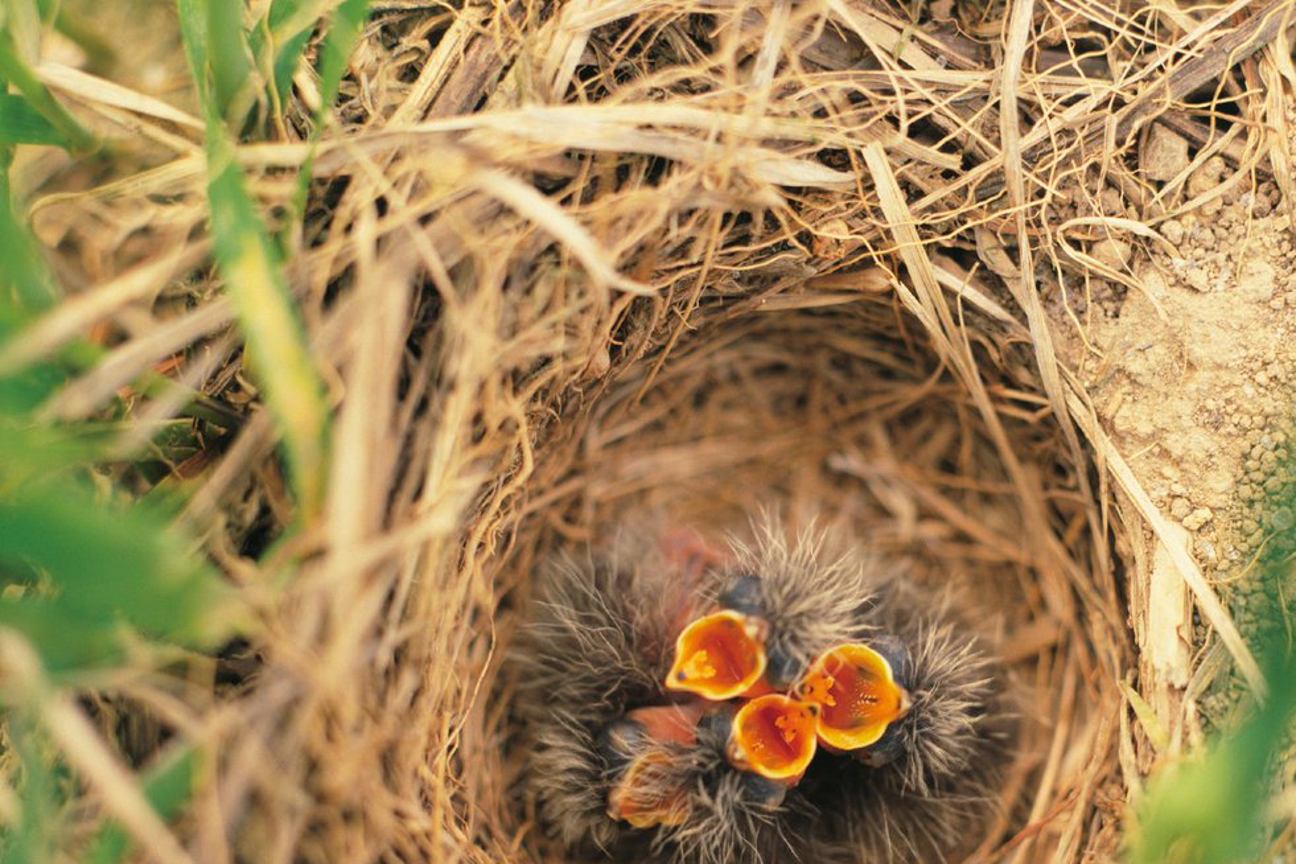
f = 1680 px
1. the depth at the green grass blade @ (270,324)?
6.2 inches.
